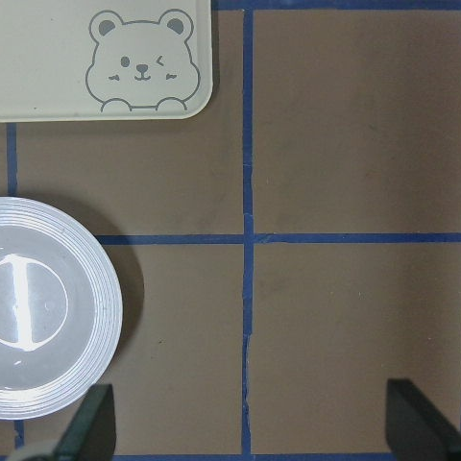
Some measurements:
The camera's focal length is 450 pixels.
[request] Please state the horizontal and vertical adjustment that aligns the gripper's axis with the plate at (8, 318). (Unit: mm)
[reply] left 230 mm / down 69 mm
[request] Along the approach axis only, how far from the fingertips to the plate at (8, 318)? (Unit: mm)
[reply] ~304 mm
